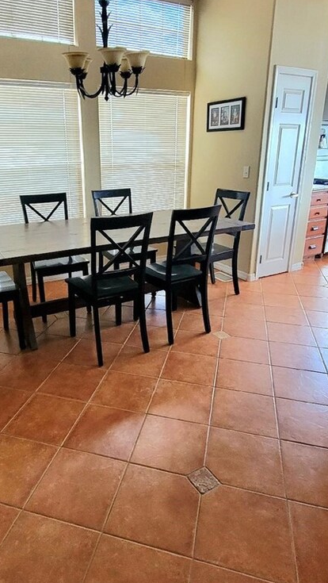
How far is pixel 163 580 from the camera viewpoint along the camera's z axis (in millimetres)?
1340

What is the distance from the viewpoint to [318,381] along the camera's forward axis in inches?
95.9

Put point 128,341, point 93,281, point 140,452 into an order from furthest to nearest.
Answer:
point 128,341, point 93,281, point 140,452

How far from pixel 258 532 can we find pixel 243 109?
3.59 metres

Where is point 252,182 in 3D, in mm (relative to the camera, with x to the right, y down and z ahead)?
(914, -1145, 3817)

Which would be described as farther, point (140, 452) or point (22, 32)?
point (22, 32)

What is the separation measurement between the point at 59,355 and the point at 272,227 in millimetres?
2680

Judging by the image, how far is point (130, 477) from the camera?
5.60 ft

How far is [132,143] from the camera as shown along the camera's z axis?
4105 millimetres

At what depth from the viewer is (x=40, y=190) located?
147 inches

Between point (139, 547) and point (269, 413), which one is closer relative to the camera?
point (139, 547)

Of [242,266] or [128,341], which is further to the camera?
[242,266]

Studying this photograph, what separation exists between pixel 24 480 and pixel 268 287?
9.80ft

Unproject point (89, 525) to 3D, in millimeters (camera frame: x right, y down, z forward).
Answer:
(-299, 923, 1502)

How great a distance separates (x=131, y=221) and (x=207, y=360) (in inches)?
43.7

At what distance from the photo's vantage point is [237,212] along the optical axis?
400 centimetres

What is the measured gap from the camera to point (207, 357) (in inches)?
105

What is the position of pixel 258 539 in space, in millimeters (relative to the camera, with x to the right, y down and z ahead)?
(357, 941, 1480)

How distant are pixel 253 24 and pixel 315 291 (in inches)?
106

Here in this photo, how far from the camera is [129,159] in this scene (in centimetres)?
415

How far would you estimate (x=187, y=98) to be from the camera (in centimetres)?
434

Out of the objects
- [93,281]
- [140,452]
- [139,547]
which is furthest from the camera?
[93,281]

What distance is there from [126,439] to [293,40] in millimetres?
3776
